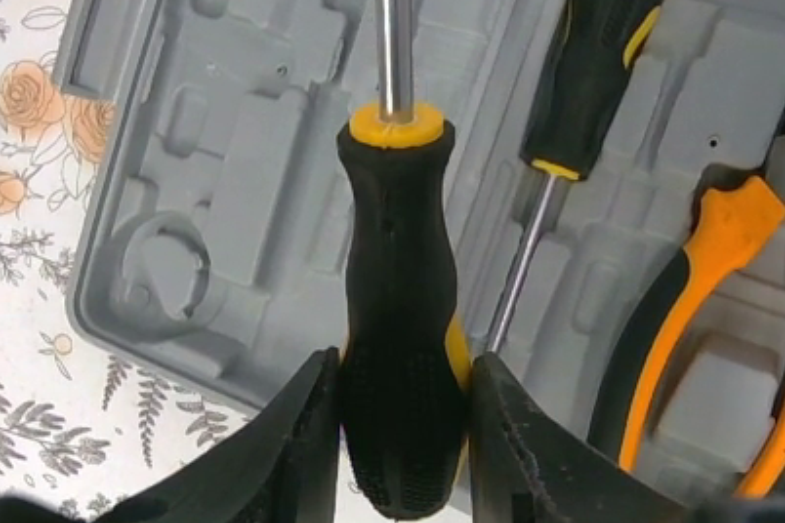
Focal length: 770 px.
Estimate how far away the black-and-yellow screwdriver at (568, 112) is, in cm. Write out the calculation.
Physical size ≈ 2.2 cm
Endpoints: (536, 102), (609, 126)
Apparent size = √((609 - 536)² + (126 - 102)²) = 77 px
Depth = focal length × physical size / apparent size = 770 × 2.2 / 77 = 22.0 cm
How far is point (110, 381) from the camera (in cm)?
29.1
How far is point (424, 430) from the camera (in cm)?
13.2
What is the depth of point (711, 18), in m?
0.213
